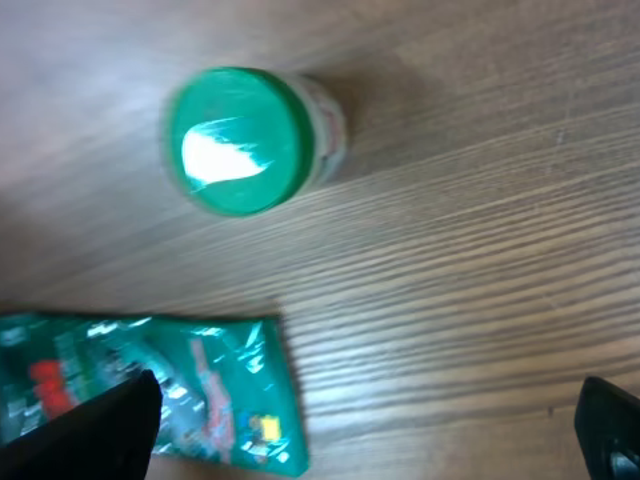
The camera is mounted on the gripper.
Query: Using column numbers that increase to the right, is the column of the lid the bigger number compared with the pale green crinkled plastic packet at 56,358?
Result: yes
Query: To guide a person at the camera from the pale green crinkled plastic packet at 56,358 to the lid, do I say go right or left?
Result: right
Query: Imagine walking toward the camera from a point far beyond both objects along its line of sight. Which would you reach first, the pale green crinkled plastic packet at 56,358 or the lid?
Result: the pale green crinkled plastic packet
